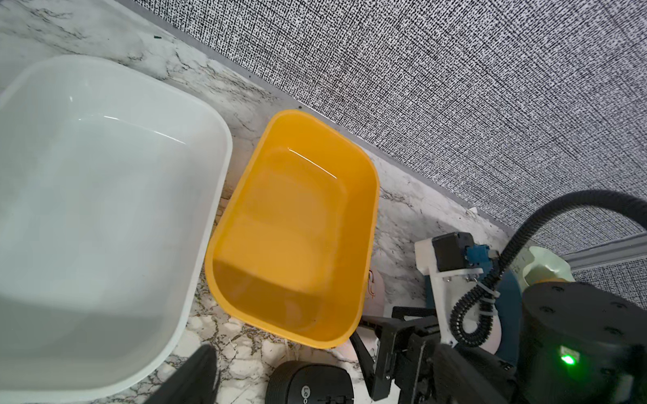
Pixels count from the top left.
Could you estimate how far the spot at (558, 55) is from the camera (inches)? A rough figure will do. Format: JSON Answer: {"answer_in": 14}
Could you estimate how far the spot at (212, 316) is from the camera (inches)? A rough figure will do. Format: JSON Answer: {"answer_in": 10}
Could you estimate how far the spot at (181, 227) is from the camera (inches)? A rough figure will do. Format: JSON Answer: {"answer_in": 11}
